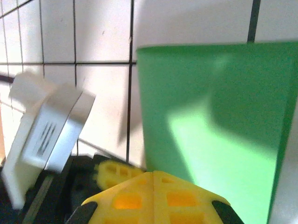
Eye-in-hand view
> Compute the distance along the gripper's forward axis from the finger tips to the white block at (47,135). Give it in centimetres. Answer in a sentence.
That'd be 1.4 centimeters.
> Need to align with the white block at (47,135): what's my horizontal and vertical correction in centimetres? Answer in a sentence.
Move 5.7 centimeters left and 1.8 centimeters up to align with the white block at (47,135).
